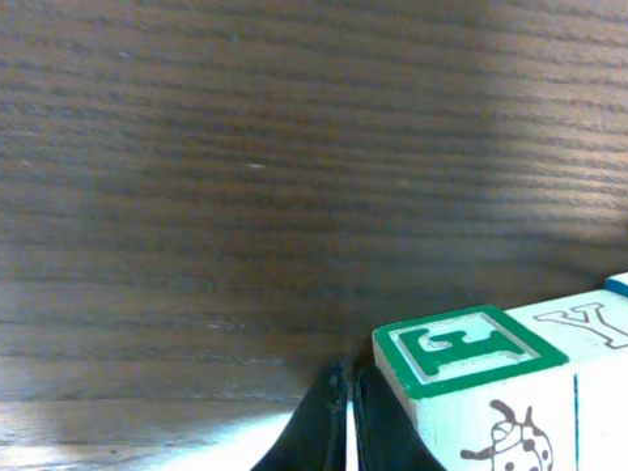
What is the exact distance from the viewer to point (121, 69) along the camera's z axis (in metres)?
0.08

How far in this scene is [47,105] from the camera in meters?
0.08

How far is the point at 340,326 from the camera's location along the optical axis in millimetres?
94

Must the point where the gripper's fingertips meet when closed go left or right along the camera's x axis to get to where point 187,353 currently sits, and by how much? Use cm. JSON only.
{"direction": "left", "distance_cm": 3.4}

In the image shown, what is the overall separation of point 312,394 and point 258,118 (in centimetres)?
5.3

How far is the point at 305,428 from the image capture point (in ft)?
0.21

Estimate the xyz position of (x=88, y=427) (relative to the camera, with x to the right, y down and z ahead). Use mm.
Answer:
(-46, 40, 91)

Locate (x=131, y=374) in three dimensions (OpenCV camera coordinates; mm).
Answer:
(-37, 29, 90)

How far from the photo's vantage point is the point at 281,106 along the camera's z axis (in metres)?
0.08

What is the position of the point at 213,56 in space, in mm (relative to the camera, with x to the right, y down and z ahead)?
(-18, -33, 81)

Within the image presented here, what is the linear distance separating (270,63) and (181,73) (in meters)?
0.02

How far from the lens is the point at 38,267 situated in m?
0.08

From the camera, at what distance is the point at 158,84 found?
80mm

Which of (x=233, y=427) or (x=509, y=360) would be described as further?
(x=233, y=427)

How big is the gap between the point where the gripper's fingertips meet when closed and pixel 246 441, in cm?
2.6

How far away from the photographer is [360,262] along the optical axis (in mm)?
92

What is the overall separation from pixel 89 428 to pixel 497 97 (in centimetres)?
11.1

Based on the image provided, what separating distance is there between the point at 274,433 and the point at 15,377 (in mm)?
53

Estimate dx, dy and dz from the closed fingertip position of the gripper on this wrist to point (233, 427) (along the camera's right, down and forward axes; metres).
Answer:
(-0.025, 0.008, 0.000)

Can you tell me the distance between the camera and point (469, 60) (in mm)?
86

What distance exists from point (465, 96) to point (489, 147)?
0.01 meters
